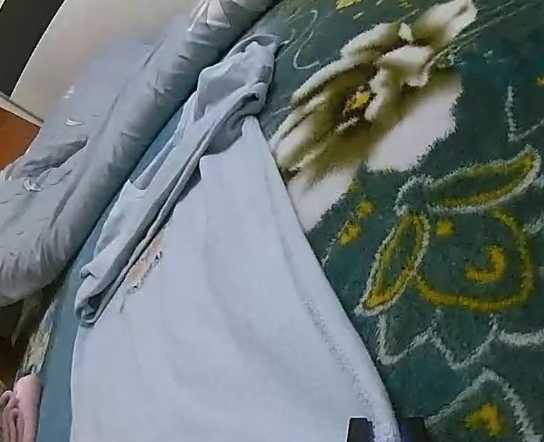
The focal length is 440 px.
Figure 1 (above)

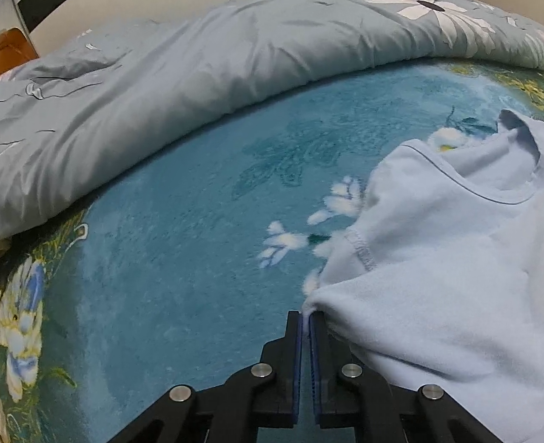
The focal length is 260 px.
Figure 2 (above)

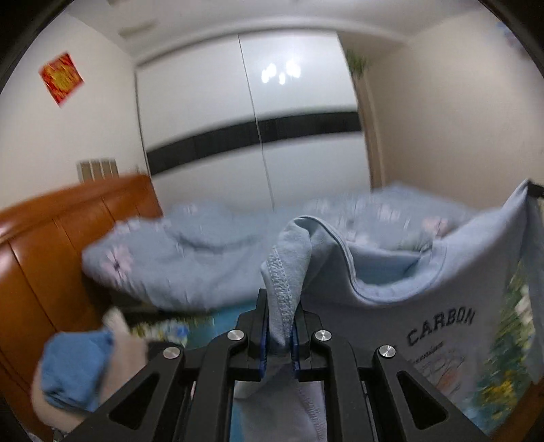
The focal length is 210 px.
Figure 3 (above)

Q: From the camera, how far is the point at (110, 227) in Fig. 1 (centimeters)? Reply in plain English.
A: Seen from the camera, the point at (110, 227) in Fig. 1 lies at a depth of 55.1 cm.
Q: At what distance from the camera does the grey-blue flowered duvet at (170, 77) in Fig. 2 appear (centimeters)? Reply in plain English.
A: Measured from the camera, the grey-blue flowered duvet at (170, 77) in Fig. 2 is 24.9 cm away.
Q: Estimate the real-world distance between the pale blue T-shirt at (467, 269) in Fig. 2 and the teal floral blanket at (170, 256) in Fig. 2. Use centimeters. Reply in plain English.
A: The distance from the pale blue T-shirt at (467, 269) in Fig. 2 to the teal floral blanket at (170, 256) in Fig. 2 is 19.9 cm.
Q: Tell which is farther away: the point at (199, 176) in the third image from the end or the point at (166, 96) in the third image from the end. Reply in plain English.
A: Depth comparison of the point at (199, 176) in the third image from the end and the point at (166, 96) in the third image from the end: the farther is the point at (166, 96) in the third image from the end.
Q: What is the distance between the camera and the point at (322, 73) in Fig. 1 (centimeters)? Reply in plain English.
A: The estimated depth of the point at (322, 73) in Fig. 1 from the camera is 28.3 cm.
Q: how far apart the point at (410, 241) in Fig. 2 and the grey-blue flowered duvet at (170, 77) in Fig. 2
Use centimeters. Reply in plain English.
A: As the crow flies, the point at (410, 241) in Fig. 2 to the grey-blue flowered duvet at (170, 77) in Fig. 2 is 28.6 cm.
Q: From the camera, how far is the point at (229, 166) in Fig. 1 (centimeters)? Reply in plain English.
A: The depth at the point at (229, 166) in Fig. 1 is 30.1 cm.
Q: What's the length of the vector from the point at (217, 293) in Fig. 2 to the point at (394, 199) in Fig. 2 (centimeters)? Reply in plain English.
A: distance from the point at (217, 293) in Fig. 2 to the point at (394, 199) in Fig. 2 is roughly 12.2 cm
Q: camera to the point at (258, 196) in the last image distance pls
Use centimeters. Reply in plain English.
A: The camera's distance to the point at (258, 196) in the last image comes out to 171.6 cm.
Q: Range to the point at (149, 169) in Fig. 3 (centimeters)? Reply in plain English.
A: The camera is separated from the point at (149, 169) in Fig. 3 by 152.0 cm.
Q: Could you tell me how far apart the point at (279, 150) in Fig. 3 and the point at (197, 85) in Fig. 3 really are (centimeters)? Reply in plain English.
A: A straight line from the point at (279, 150) in Fig. 3 to the point at (197, 85) in Fig. 3 would be 93.1 cm long.
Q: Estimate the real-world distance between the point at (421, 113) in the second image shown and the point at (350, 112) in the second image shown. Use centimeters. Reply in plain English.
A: The distance from the point at (421, 113) in the second image shown to the point at (350, 112) in the second image shown is 7.3 cm.
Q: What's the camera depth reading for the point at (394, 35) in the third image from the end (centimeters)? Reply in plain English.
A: The point at (394, 35) in the third image from the end sits 23.6 cm from the camera.
